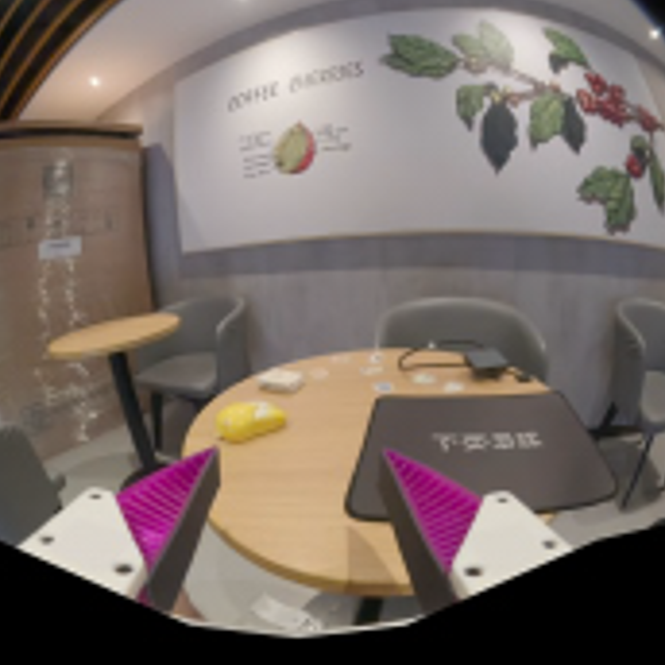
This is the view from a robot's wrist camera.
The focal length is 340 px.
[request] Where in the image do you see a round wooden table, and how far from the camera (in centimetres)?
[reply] (322, 411), 47 cm
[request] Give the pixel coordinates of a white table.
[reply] White table not visible
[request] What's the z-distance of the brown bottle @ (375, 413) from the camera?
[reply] Not visible
